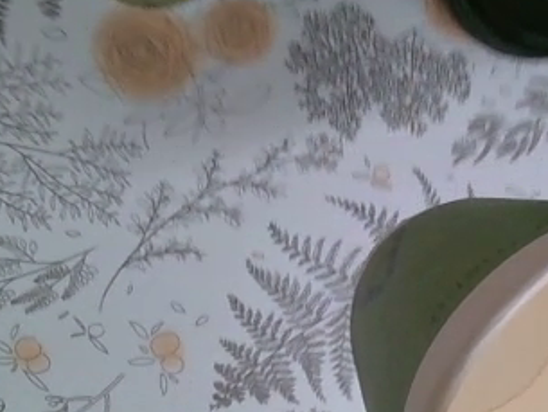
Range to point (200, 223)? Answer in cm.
approximately 32.5 cm

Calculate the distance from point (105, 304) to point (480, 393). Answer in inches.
approximately 8.3 in

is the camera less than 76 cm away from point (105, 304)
yes

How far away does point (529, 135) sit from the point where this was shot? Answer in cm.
approximately 32.7 cm

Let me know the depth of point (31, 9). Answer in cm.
approximately 31.4 cm

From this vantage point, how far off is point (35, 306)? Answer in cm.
approximately 32.5 cm

